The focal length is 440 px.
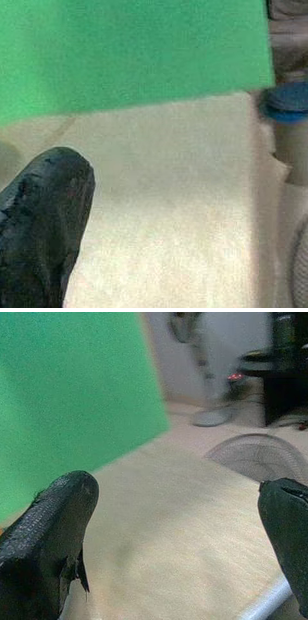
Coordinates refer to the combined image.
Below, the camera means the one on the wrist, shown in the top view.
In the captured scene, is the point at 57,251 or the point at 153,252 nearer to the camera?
the point at 57,251

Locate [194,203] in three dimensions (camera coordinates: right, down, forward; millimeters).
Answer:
(33, 40, 359)

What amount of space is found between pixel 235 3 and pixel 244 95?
111 millimetres

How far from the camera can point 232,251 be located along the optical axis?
0.980 feet

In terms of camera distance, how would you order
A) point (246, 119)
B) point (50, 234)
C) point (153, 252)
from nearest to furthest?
point (50, 234) → point (153, 252) → point (246, 119)

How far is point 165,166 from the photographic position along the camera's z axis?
42.6 cm

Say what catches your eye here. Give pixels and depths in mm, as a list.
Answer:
- beige table (162, 210): 361 mm

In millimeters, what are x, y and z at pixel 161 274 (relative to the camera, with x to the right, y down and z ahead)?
(6, 79, 294)

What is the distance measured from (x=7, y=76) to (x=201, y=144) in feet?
1.010

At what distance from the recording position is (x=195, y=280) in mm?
282

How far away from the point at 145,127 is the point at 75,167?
1.401 feet

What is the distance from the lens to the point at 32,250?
74 mm

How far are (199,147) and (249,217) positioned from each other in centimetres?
12.5

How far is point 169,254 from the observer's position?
31.1cm

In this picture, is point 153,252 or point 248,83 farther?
point 248,83

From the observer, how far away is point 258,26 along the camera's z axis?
51.3cm

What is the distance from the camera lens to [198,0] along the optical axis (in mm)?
513

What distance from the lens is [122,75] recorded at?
579 millimetres
